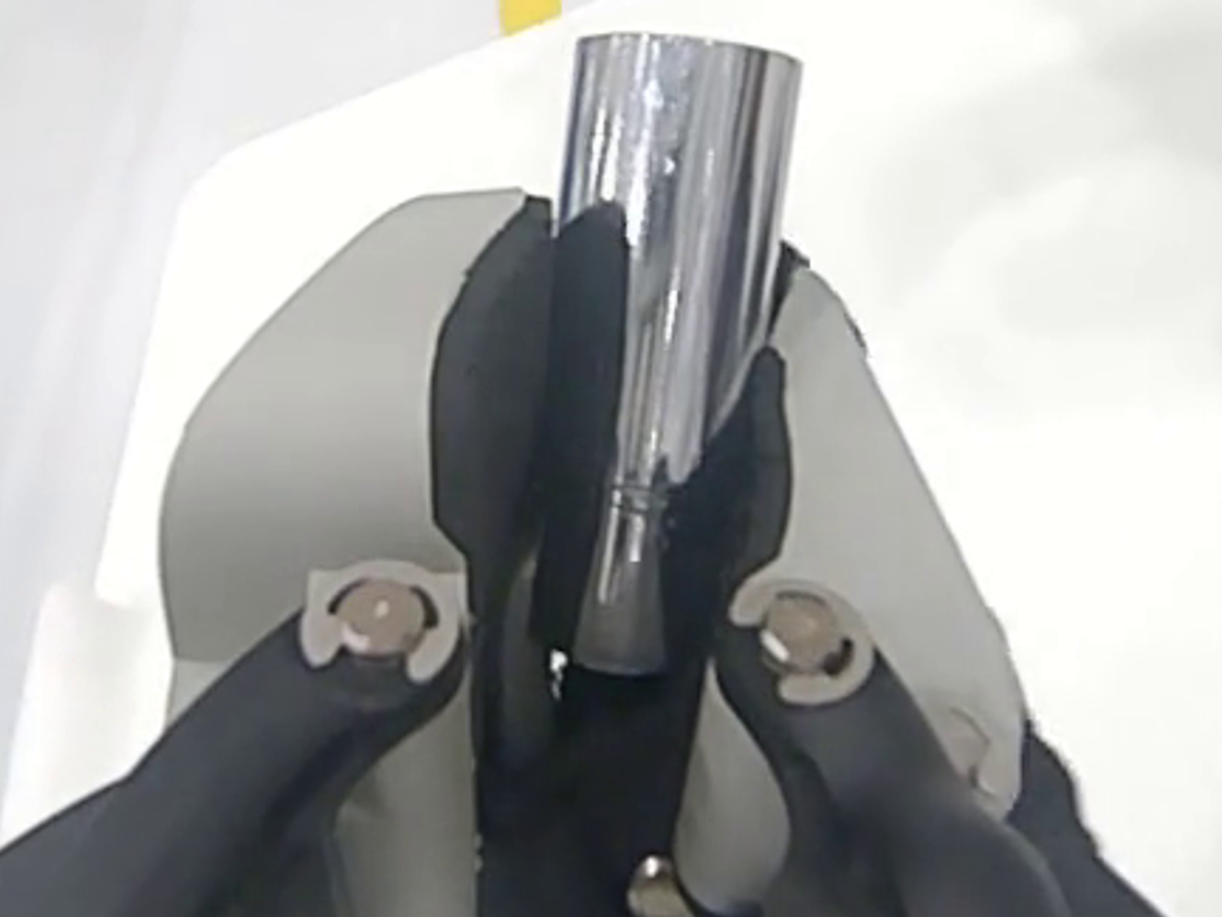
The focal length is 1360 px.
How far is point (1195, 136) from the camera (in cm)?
52.5
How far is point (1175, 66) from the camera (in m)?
0.555
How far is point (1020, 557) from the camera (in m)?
0.445
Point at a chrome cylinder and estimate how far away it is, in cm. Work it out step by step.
Location: (678, 139)
Edge pixels: (619, 673), (690, 37)
Size in pixels = √((690 − 619)² + (673 − 37)²) = 640 px
True size ≈ 5.1 cm
Distance from the camera = focal length × true size ÷ size in pixels = 1360 × 5.1 ÷ 640 = 10.8 cm
